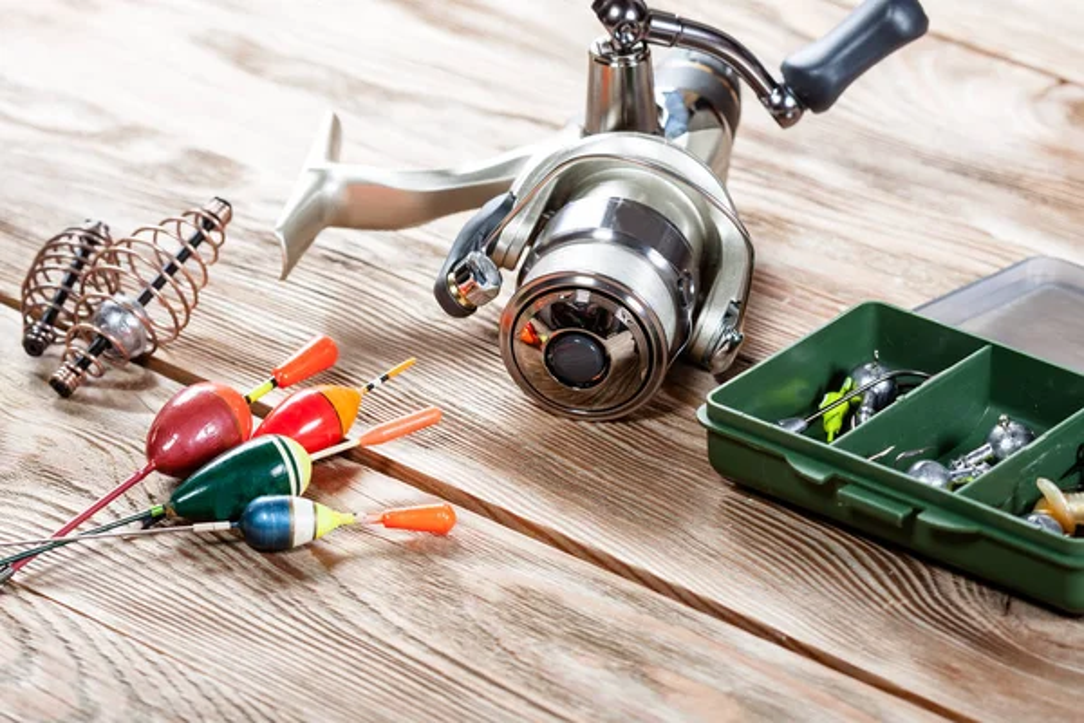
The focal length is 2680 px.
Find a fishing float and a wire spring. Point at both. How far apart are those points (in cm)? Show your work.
Fishing float: pixel (322, 411), depth ≈ 71.3 cm
Wire spring: pixel (141, 291), depth ≈ 76.2 cm
Difference across the image ≈ 6.4 cm
Depth difference = 76.2 − 71.3 = 4.9 cm
Distance = √(difference across the image² + depth difference²) = √(6.4² + 4.9²) = 8.1 cm
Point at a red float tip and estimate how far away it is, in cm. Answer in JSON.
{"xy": [400, 427], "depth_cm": 72.5}
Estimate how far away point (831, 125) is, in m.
0.89
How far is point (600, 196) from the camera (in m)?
0.72
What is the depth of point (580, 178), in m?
0.74
